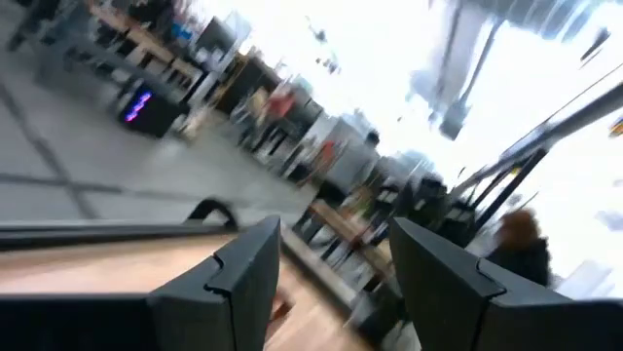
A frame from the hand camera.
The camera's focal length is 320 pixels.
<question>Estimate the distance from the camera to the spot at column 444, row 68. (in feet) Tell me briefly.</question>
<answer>13.4 feet, roughly.</answer>
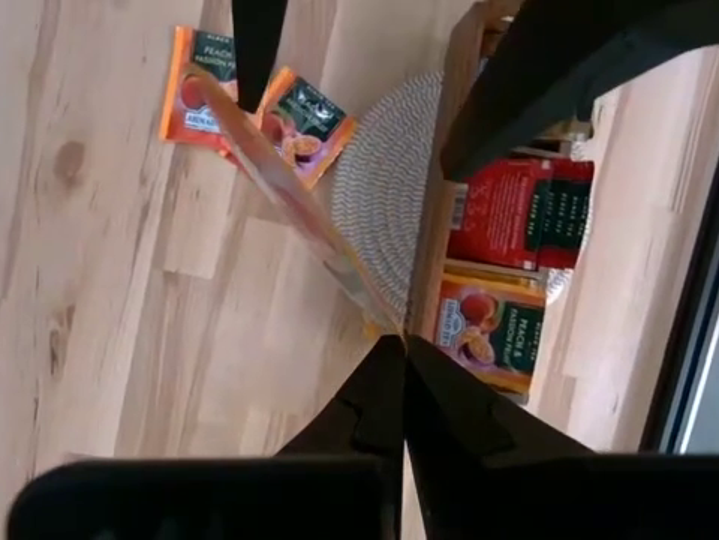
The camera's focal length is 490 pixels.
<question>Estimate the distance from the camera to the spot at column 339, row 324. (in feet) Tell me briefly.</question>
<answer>1.2 feet, roughly.</answer>
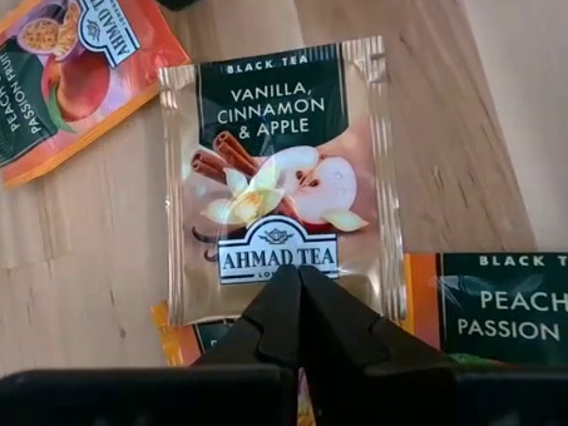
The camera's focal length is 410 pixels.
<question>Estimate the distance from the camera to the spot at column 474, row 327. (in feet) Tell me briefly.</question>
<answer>0.3 feet, roughly.</answer>
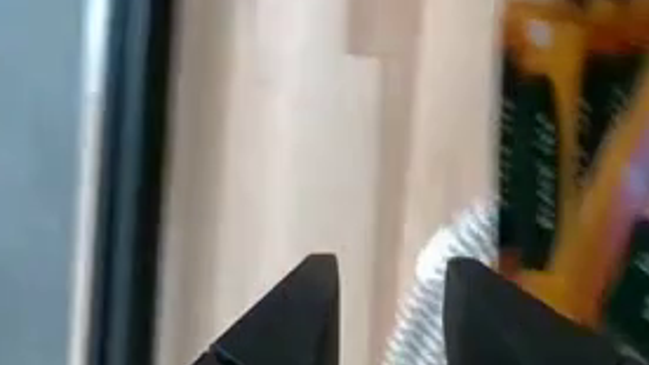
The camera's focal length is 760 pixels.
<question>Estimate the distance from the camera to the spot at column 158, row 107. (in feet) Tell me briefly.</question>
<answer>1.0 feet, roughly.</answer>
